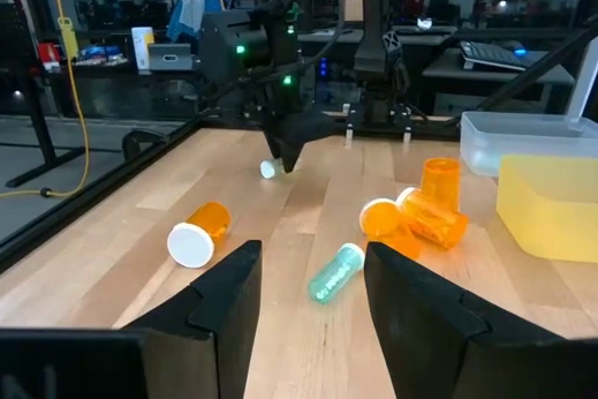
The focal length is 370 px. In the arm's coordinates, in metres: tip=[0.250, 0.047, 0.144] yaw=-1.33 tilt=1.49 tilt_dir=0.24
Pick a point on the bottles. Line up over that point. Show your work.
Bottles: at (197, 231)
Going straight down, the gripper lands: below the image
Offset right in the image ≈ -0.088 m
Offset up in the image ≈ 0.212 m
Image right, in the arm's axes = (cos(yaw), sin(yaw)) = (cos(-1.33), sin(-1.33)) = (0.238, -0.971)
Image up, in the arm's axes = (-sin(yaw), cos(yaw)) = (0.971, 0.238)
Move = offset right × image right + offset up × image up = -0.088 × (0.238, -0.971) + 0.212 × (0.971, 0.238) = (0.185, 0.136) m
Goal = tip + move = (0.250, 0.047) + (0.185, 0.136) = (0.435, 0.183) m
Distance to move = √(0.185² + 0.136²) = 0.230 m
Lined up before the move (within 0.02 m)? 0.230 ≥ 0.02, so no
